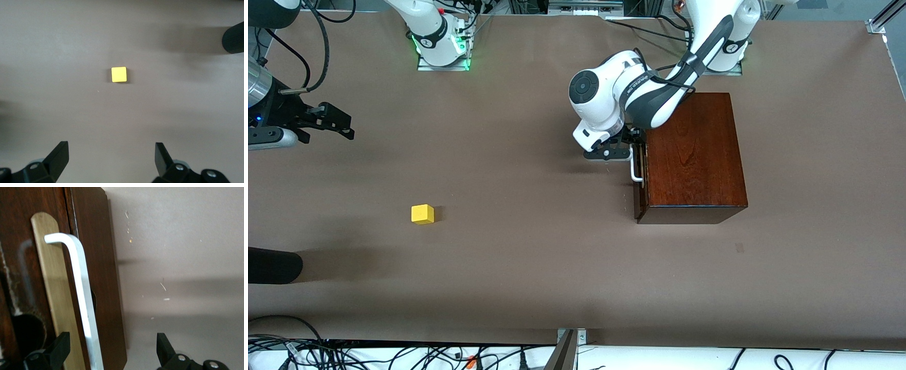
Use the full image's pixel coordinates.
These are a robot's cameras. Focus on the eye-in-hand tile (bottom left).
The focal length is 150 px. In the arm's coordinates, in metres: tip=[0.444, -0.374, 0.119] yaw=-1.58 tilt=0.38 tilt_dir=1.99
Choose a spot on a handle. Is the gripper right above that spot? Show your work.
Handle: pixel (81, 297)
Where the gripper would land: (140, 297)
Offset right in the picture: about -0.018 m
Offset up in the picture: about 0.053 m
Picture right, in the arm's axes = (cos(yaw), sin(yaw)) = (cos(-1.58), sin(-1.58)) = (-0.009, -1.000)
Picture up, in the arm's axes = (-sin(yaw), cos(yaw)) = (1.000, -0.009)
Move = offset right * picture right + offset up * picture up = -0.018 * (-0.009, -1.000) + 0.053 * (1.000, -0.009) = (0.053, 0.018) m
New position = tip + move = (0.444, -0.374) + (0.053, 0.018) = (0.497, -0.356) m
Length of the move = sqrt(0.053^2 + 0.018^2) = 0.056 m
Lined up (within 0.02 m)? 0.056 >= 0.02, so no
